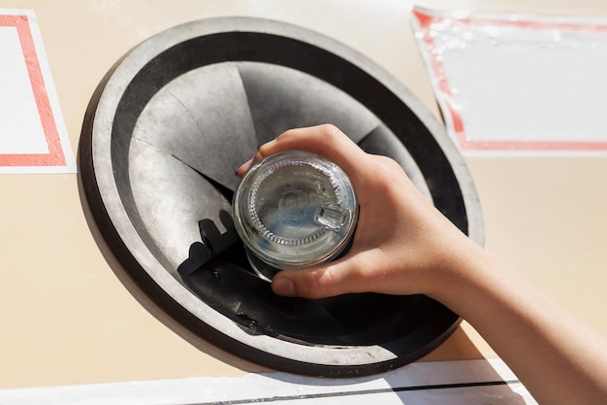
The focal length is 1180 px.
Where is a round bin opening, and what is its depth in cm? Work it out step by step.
Pixel: (195, 182)
Opposite edges: (122, 59), (428, 351)
Size in the image = sqrt((428 - 122)^2 + (351 - 59)^2) = 423 px
Actual size ≈ 24.8 cm
Depth = focal length * actual size / size in the image = 1180 * 24.8 / 423 = 69.2 cm
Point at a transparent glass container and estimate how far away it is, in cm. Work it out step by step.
Pixel: (294, 212)
Opposite edges: (245, 245), (347, 176)
Size in the image = sqrt((347 - 245)^2 + (245 - 176)^2) = 123 px
Actual size ≈ 7.1 cm
Depth = focal length * actual size / size in the image = 1180 * 7.1 / 123 = 68.1 cm
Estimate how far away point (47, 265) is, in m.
0.618
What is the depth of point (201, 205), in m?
0.691
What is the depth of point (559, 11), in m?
0.904
